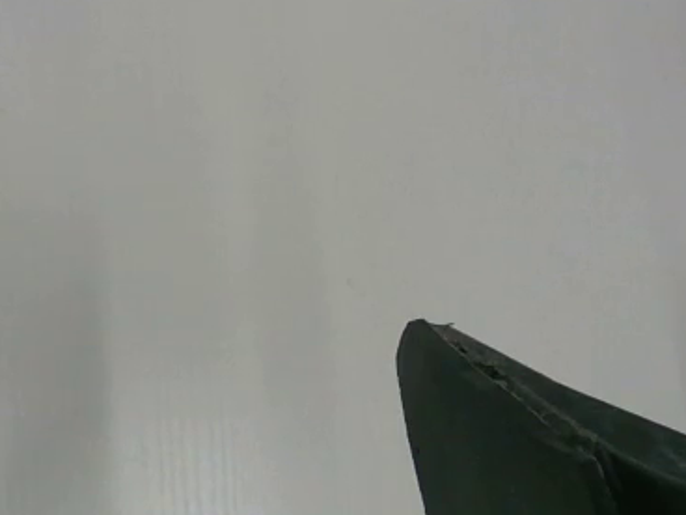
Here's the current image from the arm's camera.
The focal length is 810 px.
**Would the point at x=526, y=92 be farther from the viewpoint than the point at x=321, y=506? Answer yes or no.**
Yes.

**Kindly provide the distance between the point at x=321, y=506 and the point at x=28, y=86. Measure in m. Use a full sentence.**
In the real scene, the point at x=321, y=506 and the point at x=28, y=86 are separated by 0.189 meters, point to point.

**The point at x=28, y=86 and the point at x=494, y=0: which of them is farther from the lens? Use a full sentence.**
Checking the point at x=28, y=86 against the point at x=494, y=0, the farther from the camera turns out to be the point at x=494, y=0.

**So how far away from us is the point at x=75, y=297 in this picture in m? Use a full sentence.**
The point at x=75, y=297 sits 0.269 meters from the camera.

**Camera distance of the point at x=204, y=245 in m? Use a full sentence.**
In this image, the depth of the point at x=204, y=245 is roughly 0.302 meters.

